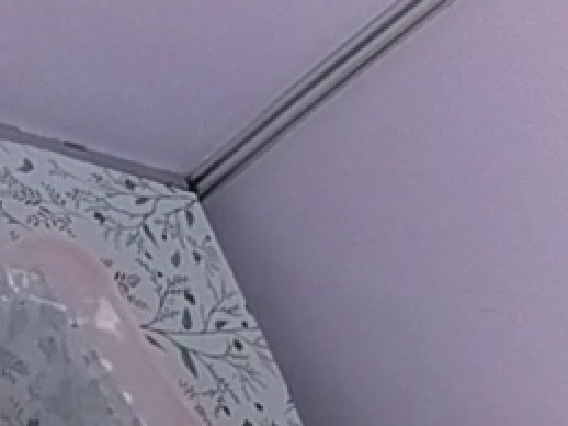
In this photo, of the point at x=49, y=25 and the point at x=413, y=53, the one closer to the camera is the point at x=49, y=25.
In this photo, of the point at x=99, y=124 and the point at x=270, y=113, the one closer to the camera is the point at x=99, y=124.
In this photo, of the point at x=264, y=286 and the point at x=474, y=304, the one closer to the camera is the point at x=474, y=304.
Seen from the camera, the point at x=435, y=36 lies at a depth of 863 millimeters.
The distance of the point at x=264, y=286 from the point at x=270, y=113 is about 216 millimeters.
